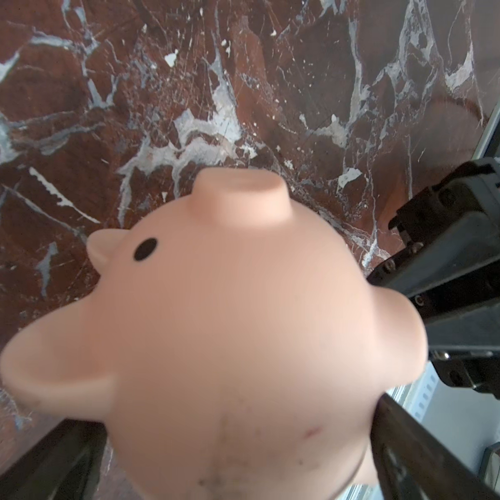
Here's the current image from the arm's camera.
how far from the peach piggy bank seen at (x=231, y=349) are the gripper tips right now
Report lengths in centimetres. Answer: 4.4
